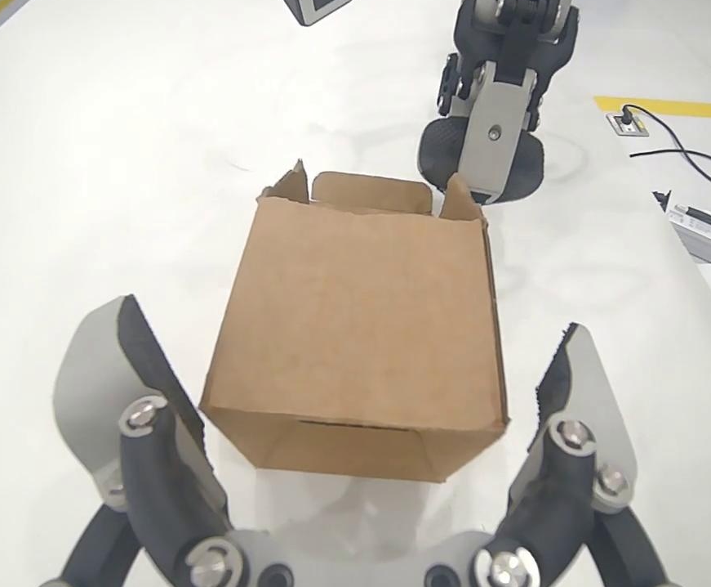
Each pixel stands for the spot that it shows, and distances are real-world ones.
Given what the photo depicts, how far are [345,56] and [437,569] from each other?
0.41 meters

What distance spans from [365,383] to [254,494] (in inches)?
3.52

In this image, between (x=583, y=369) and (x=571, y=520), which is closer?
(x=571, y=520)

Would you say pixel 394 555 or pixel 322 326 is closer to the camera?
pixel 322 326

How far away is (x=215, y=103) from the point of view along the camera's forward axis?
31.7cm

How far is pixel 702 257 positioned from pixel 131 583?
135.6cm

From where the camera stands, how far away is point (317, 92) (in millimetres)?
330

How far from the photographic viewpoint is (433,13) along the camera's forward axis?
431 millimetres

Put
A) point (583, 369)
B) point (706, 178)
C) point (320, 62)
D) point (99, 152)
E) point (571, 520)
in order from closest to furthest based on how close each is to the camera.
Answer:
point (571, 520)
point (583, 369)
point (99, 152)
point (320, 62)
point (706, 178)

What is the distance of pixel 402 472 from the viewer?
0.485 feet

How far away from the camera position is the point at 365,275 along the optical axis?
4.84 inches

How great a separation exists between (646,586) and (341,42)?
438 mm

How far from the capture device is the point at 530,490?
7.5 centimetres

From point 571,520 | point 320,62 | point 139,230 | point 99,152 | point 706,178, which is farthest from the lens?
point 706,178

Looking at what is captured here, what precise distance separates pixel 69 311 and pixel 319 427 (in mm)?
174

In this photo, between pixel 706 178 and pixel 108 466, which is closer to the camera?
pixel 108 466

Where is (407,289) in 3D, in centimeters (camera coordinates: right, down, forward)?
(1.6, -0.1, 12.0)

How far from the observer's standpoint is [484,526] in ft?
0.50

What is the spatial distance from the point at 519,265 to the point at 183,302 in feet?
0.64

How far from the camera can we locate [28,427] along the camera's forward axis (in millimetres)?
169

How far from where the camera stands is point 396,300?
0.12 metres

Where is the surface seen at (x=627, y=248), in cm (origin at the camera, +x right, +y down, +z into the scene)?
(17.7, -2.9, 24.6)

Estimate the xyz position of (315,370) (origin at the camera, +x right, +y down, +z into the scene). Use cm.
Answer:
(-1.1, 2.1, 10.5)
